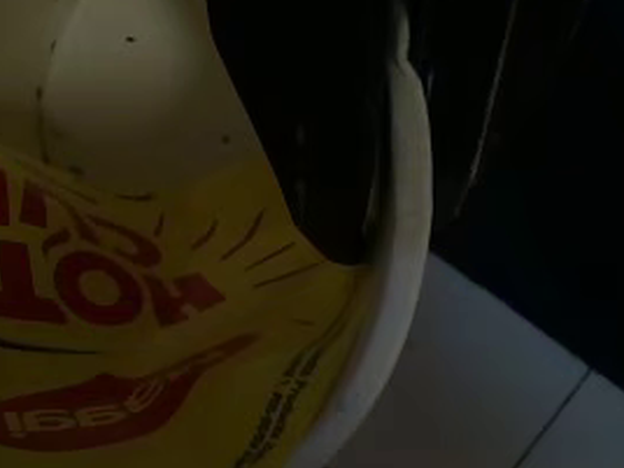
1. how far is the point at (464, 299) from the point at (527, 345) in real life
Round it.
6 cm
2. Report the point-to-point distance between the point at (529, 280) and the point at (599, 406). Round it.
11 cm
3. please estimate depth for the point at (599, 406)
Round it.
70 cm
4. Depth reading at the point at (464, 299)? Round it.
70 cm
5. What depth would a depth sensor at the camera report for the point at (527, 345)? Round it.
70 cm
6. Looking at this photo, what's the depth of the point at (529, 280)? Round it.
70 cm
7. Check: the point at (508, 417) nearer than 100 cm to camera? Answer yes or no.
yes
